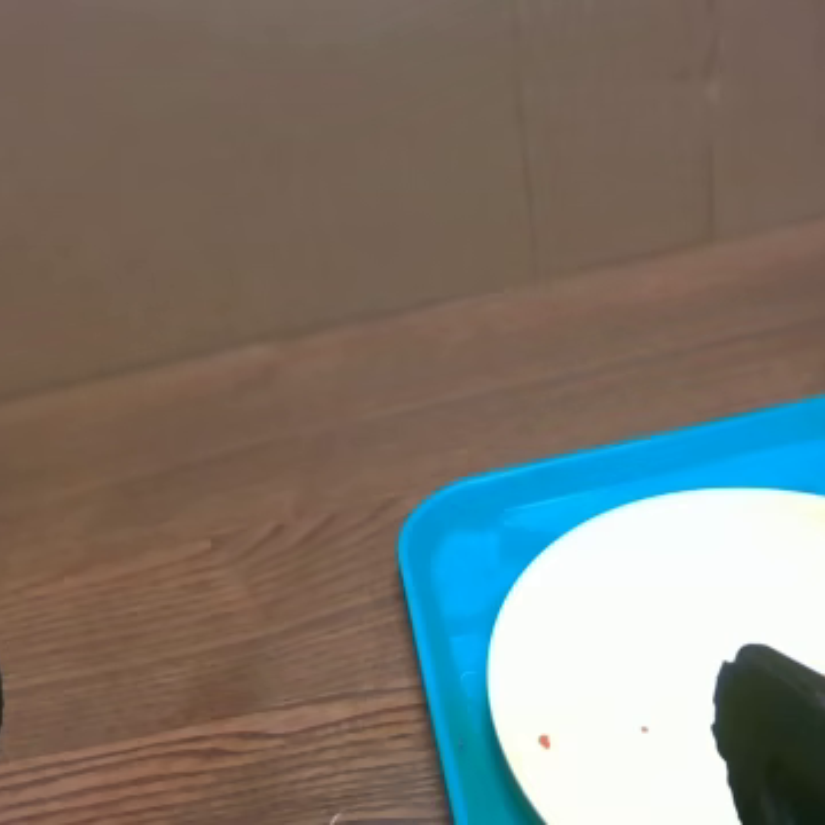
Measured along the approach axis, the fingertips are short of the tray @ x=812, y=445 by 245 millimeters.
Measured from the fingertips, the plate @ x=706, y=571 is 244 millimeters away.
With respect to the fingers, the tray is located on the right.
